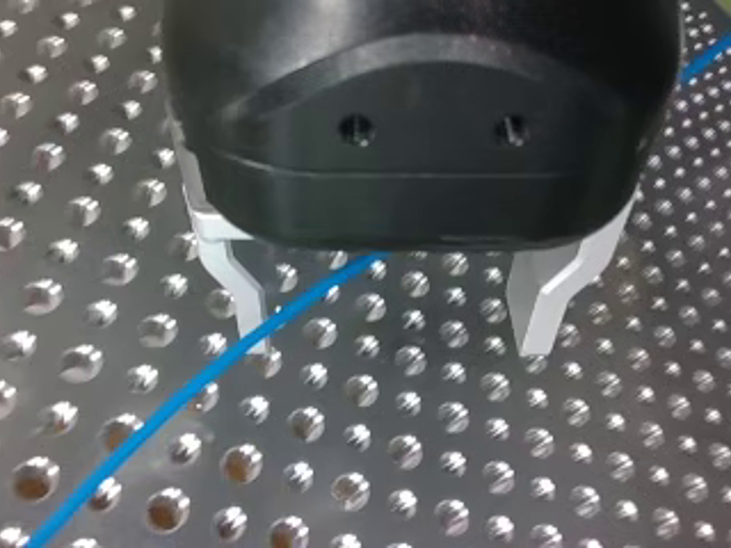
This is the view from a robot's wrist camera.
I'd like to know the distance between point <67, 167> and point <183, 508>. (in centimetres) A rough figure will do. ~10 centimetres.
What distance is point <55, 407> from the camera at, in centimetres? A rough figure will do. ~15 centimetres.
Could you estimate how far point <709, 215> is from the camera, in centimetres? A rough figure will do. ~31 centimetres.
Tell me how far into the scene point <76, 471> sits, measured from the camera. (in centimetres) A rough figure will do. ~15 centimetres.
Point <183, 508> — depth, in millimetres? ~152 millimetres.
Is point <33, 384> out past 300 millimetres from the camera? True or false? False.
